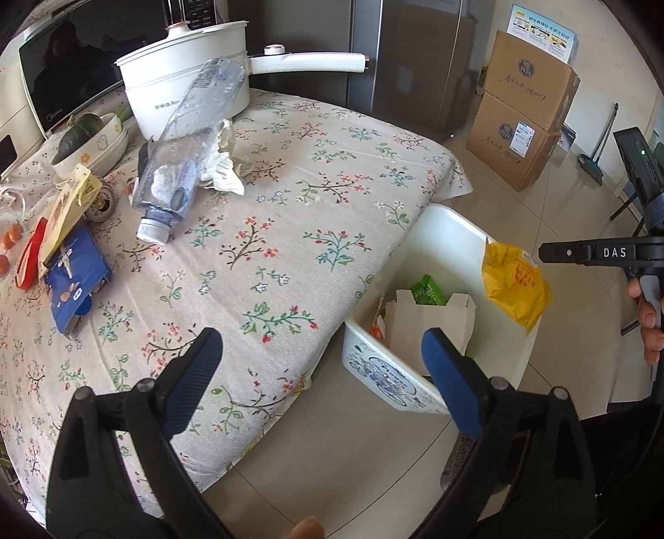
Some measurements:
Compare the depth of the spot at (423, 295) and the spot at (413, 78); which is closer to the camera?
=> The spot at (423, 295)
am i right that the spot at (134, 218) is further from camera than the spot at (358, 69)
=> No
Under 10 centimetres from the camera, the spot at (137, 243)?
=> No
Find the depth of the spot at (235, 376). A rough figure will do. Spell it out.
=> Fifteen centimetres
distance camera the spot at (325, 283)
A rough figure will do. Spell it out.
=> Nineteen centimetres
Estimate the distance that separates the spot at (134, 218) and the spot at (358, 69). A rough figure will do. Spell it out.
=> Forty-two centimetres
